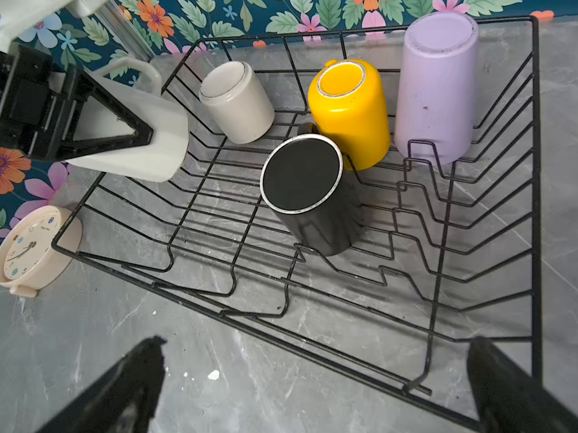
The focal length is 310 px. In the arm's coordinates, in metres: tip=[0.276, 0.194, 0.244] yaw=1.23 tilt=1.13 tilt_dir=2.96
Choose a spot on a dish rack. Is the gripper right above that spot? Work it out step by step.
Dish rack: at (380, 312)
Where the gripper would land: (373, 383)
Gap right in the image ≈ 0.001 m
Gap up in the image ≈ 0.058 m
Image right, in the arm's axes = (cos(yaw), sin(yaw)) = (cos(1.23), sin(1.23)) = (0.334, 0.942)
Image up, in the arm's axes = (-sin(yaw), cos(yaw)) = (-0.942, 0.334)
Move = gap right · image right + gap up · image up = 0.001 · (0.334, 0.942) + 0.058 · (-0.942, 0.334) = (-0.054, 0.020) m
Target = tip + move = (0.276, 0.194) + (-0.054, 0.020) = (0.222, 0.214) m
Distance to move = √((-0.054)² + 0.020²) = 0.058 m
Lined up (within 0.02 m)? 0.058 ≥ 0.02, so no
